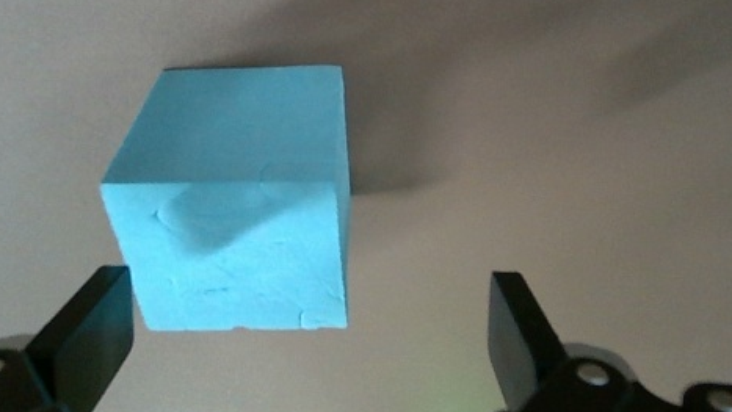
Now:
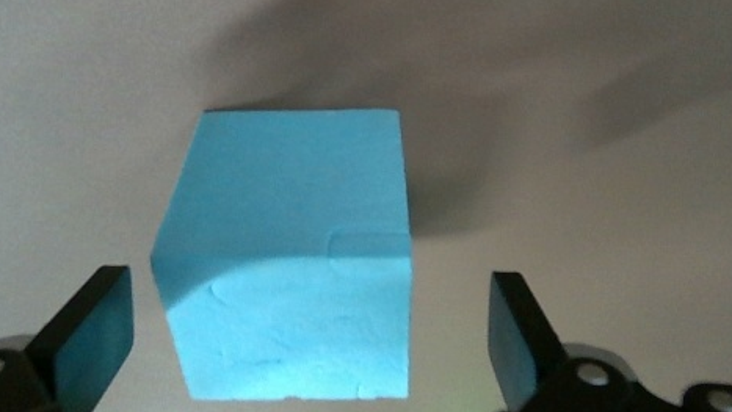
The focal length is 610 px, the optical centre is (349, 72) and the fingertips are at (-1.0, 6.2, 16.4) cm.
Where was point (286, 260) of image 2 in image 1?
[222, 186]
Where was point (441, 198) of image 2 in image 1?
[388, 154]
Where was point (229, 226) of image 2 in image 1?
[174, 160]
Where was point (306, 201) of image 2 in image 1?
[245, 139]
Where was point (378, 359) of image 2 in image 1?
[316, 287]
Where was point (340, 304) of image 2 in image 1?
[275, 230]
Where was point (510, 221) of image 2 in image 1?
[467, 182]
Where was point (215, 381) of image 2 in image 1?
[169, 311]
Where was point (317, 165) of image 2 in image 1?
[260, 111]
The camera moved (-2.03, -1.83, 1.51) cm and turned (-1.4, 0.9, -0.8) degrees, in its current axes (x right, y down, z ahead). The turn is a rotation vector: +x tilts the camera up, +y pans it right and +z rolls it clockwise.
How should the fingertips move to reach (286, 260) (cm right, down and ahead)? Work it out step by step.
Match in image 1: (222, 186)
Lens distortion: small
Corrected for the turn = (222, 186) rotated by (1.4, -0.9, 0.8) degrees = (211, 169)
Shift in y = 169 − 260 = -91 px
Pixels from centre = 169 − 72 = 97 px
Depth = (focal length × move down − pixels from centre × move ahead) / shift = (610 × (-1.83) − 97 × 1.51) / (-91) = (-1116.3 − 146.47) / (-91) = -1262.77 / (-91) = 13.9 cm
Right of the camera = (x − centre x) × depth / focal length = (286 − 349) × 13.9 / 610 = -1.4 cm
Down from the camera = (y − centre y) × depth / focal length = (260 − 72) × 13.9 / 610 = 4.3 cm
From the fingertips = (right, down, depth) − fingertips = (-1.4, 4.3, 13.9) − (-1.0, 6.2, 16.4) = (-0.4, -1.9, -2.5) cm
If I closed now, would that point be between the fingertips? no
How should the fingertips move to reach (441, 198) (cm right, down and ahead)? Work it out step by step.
Match in image 1: (388, 154)
Lens distortion: small
Corrected for the turn = (388, 154) rotated by (1.4, -0.9, 0.8) degrees = (377, 139)
Shift in x = 377 − 441 = -64 px
Pixels from centre = 377 − 349 = 28 px
Depth = (focal length × move right − pixels from centre × move ahead) / shift = (610 × (-2.03) − 28 × 1.51) / (-64) = (-1238.3 − 42.28) / (-64) = -1280.58 / (-64) = 20.0 cm
Right of the camera = (x − centre x) × depth / focal length = (441 − 349) × 20.0 / 610 = 3.0 cm
Down from the camera = (y − centre y) × depth / focal length = (198 − 72) × 20.0 / 610 = 4.1 cm
From the fingertips = (right, down, depth) − fingertips = (3.0, 4.1, 20.0) − (-1.0, 6.2, 16.4) = (4.0, -2.1, 3.6) cm
If I closed now, would that point be between the fingertips? no
